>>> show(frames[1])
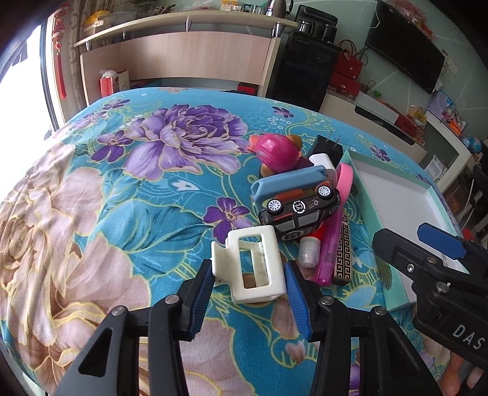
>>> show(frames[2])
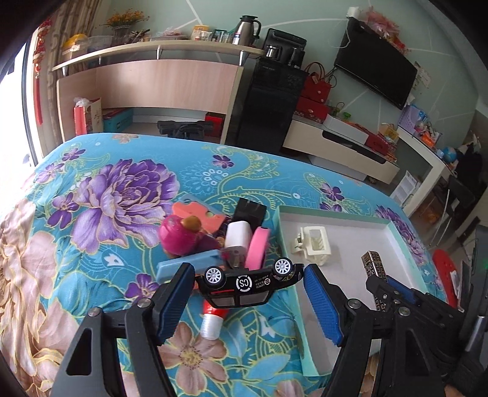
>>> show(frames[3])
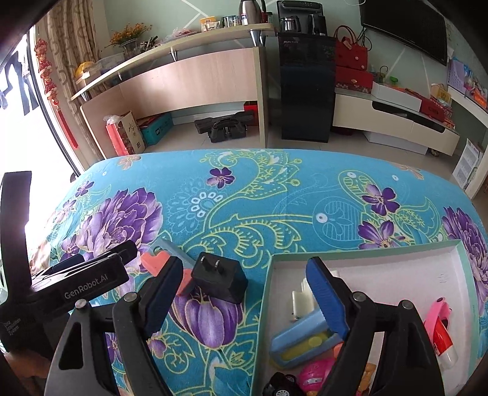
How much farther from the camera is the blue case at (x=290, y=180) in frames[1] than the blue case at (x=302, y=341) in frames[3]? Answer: 1.7 inches
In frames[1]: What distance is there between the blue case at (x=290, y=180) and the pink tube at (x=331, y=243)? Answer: approx. 2.5 inches
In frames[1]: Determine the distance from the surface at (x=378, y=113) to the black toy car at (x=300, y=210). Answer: approx. 63.1 inches
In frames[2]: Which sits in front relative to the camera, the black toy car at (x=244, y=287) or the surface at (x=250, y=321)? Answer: the black toy car at (x=244, y=287)
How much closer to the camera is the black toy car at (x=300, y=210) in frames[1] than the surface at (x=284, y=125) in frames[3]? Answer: 36.9 inches
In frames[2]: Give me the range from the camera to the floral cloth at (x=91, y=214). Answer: approx. 8.0 inches
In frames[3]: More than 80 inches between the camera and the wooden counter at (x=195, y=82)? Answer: no
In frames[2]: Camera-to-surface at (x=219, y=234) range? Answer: approx. 9.4 inches
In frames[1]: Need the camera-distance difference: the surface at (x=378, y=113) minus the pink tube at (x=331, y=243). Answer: approx. 36.3 inches
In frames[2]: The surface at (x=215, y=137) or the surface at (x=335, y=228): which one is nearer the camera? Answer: the surface at (x=335, y=228)
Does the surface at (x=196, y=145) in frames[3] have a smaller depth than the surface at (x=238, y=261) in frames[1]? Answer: no
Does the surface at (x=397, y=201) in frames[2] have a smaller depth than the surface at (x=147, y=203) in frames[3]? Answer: no
